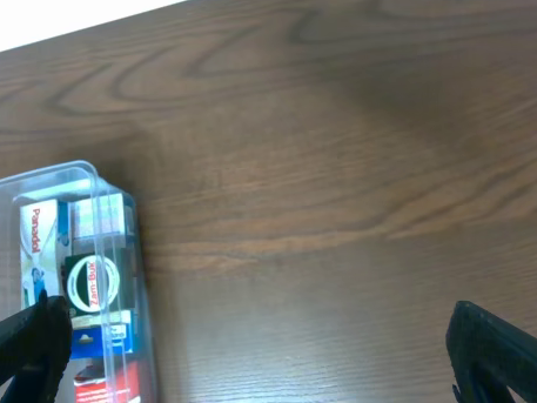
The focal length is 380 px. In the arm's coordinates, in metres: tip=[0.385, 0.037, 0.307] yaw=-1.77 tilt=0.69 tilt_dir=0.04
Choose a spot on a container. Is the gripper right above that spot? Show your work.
Container: at (56, 216)
Spot straight below the gripper: (317, 295)
Offset right in the picture ~ -0.267 m
Offset up in the picture ~ 0.078 m
Picture right, in the arm's axes = (cos(yaw), sin(yaw)) = (cos(-1.77), sin(-1.77)) = (-0.198, -0.980)
Picture up, in the arm's axes = (-sin(yaw), cos(yaw)) = (0.980, -0.198)
Move = offset right * picture right + offset up * picture up = -0.267 * (-0.198, -0.980) + 0.078 * (0.980, -0.198) = (0.129, 0.246) m
Goal = tip + move = (0.385, 0.037) + (0.129, 0.246) = (0.514, 0.283) m
Length of the move = sqrt(0.129**2 + 0.246**2) = 0.278 m
Lined up (within 0.02 m)? 0.278 >= 0.02, so no
